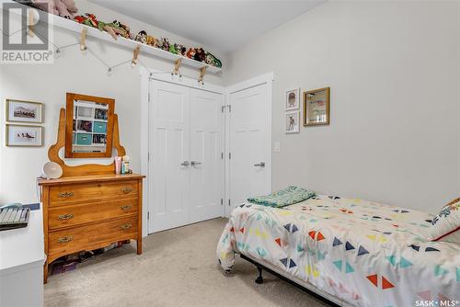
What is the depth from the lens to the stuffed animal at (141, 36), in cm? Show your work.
Edge pixels: (142, 29), (142, 43)
Actual size parallel to the image plane ≈ 16.5 cm
Apparent size = 43 - 29 = 14 px
Focal length ≈ 230 px
Distance from the camera = focal length × actual size / apparent size = 230 × 16.5 / 14 = 271.1 cm
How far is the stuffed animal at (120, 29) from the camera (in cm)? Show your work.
Edge pixels: (112, 25), (131, 34)
Actual size parallel to the image plane ≈ 25.2 cm
Apparent size = √((131 - 112)² + (34 - 25)²) = 21 px
Distance from the camera = focal length × actual size / apparent size = 230 × 25.2 / 21 = 276.0 cm
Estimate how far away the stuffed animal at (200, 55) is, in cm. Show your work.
Edge pixels: (200, 47), (200, 61)
Actual size parallel to the image plane ≈ 20.5 cm
Apparent size = 61 - 47 = 14 px
Distance from the camera = focal length × actual size / apparent size = 230 × 20.5 / 14 = 336.8 cm
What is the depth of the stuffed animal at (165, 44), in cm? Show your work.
Edge pixels: (165, 38), (166, 51)
Actual size parallel to the image plane ≈ 17.3 cm
Apparent size = √((166 - 165)² + (51 - 38)²) = 13 px
Distance from the camera = focal length × actual size / apparent size = 230 × 17.3 / 13 = 306.1 cm
